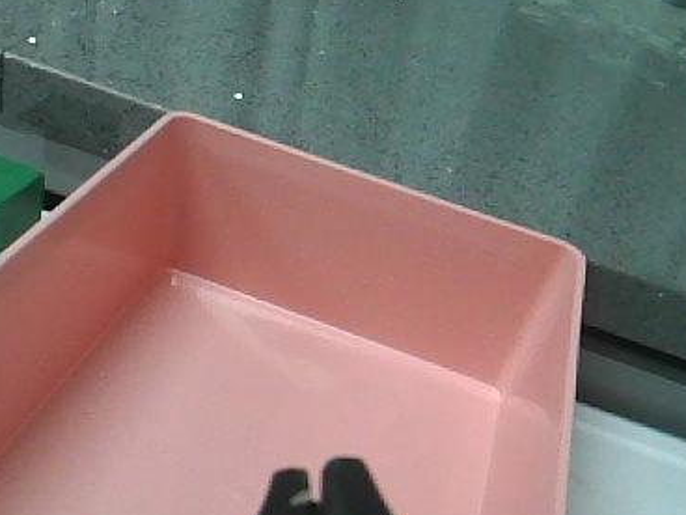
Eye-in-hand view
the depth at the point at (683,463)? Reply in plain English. 51.3 cm, roughly.
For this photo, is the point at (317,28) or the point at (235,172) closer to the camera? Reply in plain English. I'd say the point at (235,172).
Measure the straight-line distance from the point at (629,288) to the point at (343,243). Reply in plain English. About 15.4 cm apart.
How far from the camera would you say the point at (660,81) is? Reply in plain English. The point at (660,81) sits about 78.1 cm away.
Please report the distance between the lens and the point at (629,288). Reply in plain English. Around 48.8 cm.
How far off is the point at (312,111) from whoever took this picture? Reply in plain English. About 56.6 cm from the camera.
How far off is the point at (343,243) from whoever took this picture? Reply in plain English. Depth: 50.2 cm.
